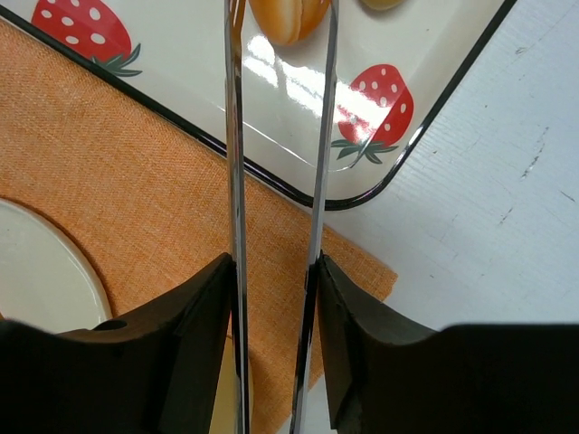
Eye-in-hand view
How far in the gripper's pointing direction does the plate @ (x=404, y=56) lie beyond the fingertips? Roughly is fine. Use a full sentence.

Along the tool axis, the plate @ (x=404, y=56) sits beyond the tool tip by 13 centimetres.

Relative to the hand, does the plate @ (x=404, y=56) fall on the left or right? Use a full sentence.

In the photo, the plate @ (x=404, y=56) is found to the right of the gripper.

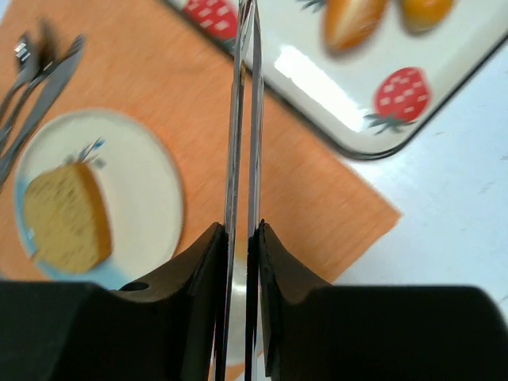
How far in the gripper's pointing direction does the plate @ (x=135, y=171) lie beyond the fingertips? Roughly is fine. Use a full sentence.

Along the tool axis, the plate @ (x=135, y=171) sits beyond the tool tip by 15 centimetres.

Relative to the hand, does the plate @ (x=135, y=171) fall on the left or right? Use a full sentence.

In the photo, the plate @ (x=135, y=171) is found to the left of the gripper.

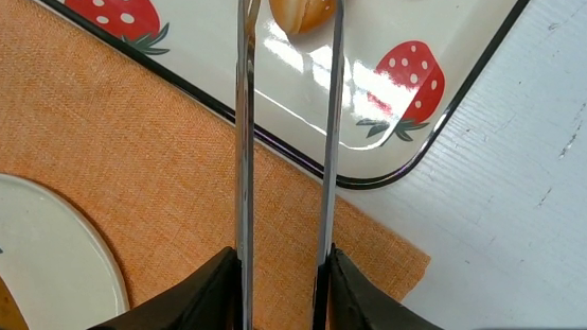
How far in the gripper's pointing direction does the plate @ (x=58, y=268) lie beyond the fingertips? Roughly is fine. Use a full sentence.

Along the tool axis, the plate @ (x=58, y=268) sits beyond the tool tip by 7 centimetres.

Relative to the hand, does the plate @ (x=58, y=268) fall on the left or right? Use a full sentence.

In the photo, the plate @ (x=58, y=268) is found to the left of the gripper.

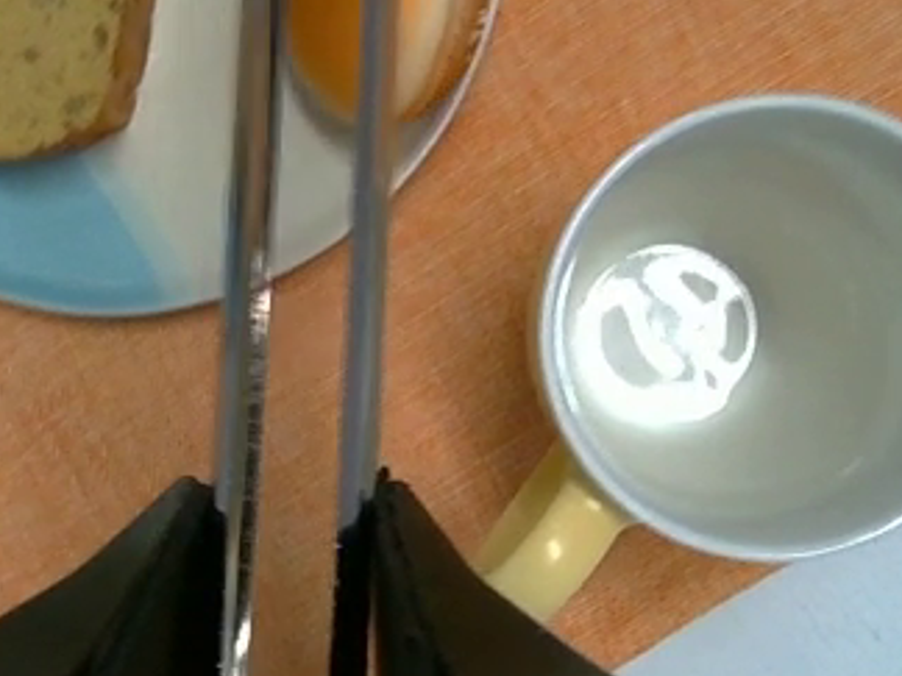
How far in the gripper's pointing direction does the plate @ (x=109, y=229) lie beyond the fingertips? Roughly is fine. Use a full sentence.

Along the tool axis, the plate @ (x=109, y=229) sits beyond the tool tip by 14 centimetres.

Relative to the hand, does the plate @ (x=109, y=229) fall on the left or right? Use a full sentence.

In the photo, the plate @ (x=109, y=229) is found to the left of the gripper.

